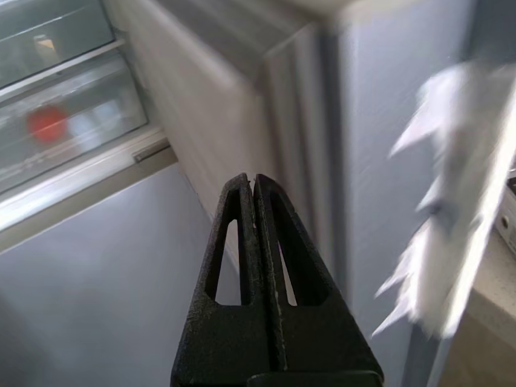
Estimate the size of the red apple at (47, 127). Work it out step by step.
Real span ≈ 6.5 cm
Endpoints: (47, 106), (47, 142)
Apparent span = 142 - 106 = 36 px
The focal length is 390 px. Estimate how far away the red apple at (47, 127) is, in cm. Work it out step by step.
Depth = focal length · real span / apparent span = 390 · 6.5 / 36 = 70.4 cm
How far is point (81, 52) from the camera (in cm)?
66.7
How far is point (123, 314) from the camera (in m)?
0.90
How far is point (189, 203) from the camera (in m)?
0.82
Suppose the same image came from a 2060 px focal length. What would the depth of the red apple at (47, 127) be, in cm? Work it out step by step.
Depth = focal length · real span / apparent span = 2060 · 6.5 / 36 = 371.9 cm
